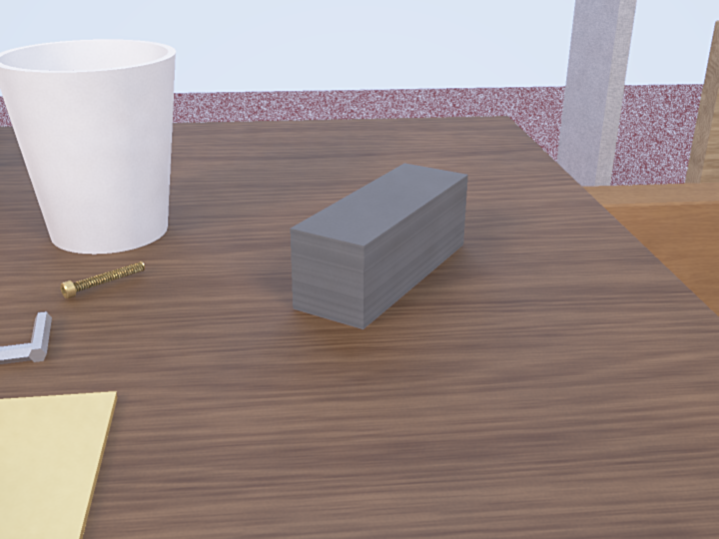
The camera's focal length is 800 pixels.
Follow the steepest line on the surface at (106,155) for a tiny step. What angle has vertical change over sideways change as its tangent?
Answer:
82°
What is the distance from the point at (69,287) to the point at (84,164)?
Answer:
52 millimeters
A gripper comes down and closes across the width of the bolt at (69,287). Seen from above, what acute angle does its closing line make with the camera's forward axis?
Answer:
43°
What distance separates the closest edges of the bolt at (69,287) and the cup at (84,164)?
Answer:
23 millimeters
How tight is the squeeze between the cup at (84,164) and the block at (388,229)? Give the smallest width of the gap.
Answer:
83 millimeters
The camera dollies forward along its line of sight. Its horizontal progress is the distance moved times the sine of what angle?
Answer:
65°
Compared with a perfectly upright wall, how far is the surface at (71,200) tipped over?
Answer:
8°
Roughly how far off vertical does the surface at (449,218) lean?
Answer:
0°
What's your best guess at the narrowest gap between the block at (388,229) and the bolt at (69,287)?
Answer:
68 millimeters
